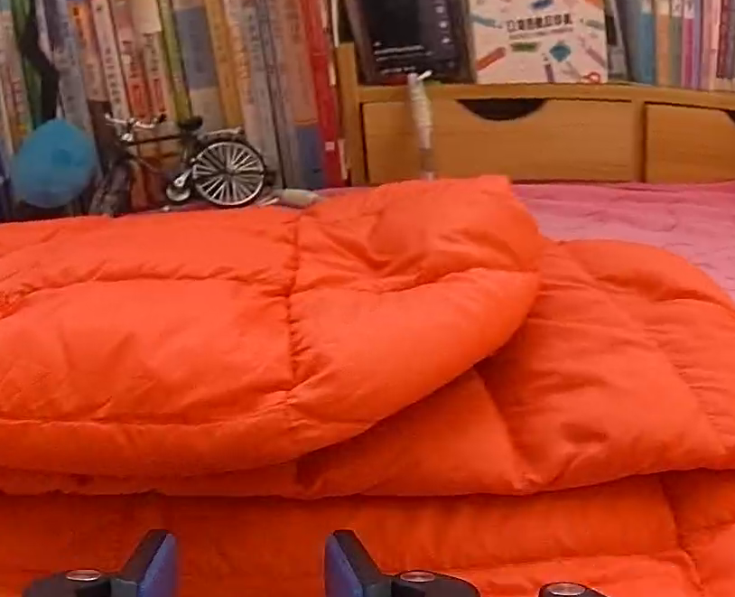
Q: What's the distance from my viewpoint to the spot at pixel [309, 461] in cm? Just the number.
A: 18.4
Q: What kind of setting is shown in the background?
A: It looks like an indoor room with rows of books and a wooden shelf with drawers.
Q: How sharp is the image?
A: The image is somewhat soft, and the writing on the book spines is hard to read.
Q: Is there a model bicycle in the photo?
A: Yes, a small dark model bicycle stands in front of the books.
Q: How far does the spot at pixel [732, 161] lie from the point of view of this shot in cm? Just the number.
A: 53.2
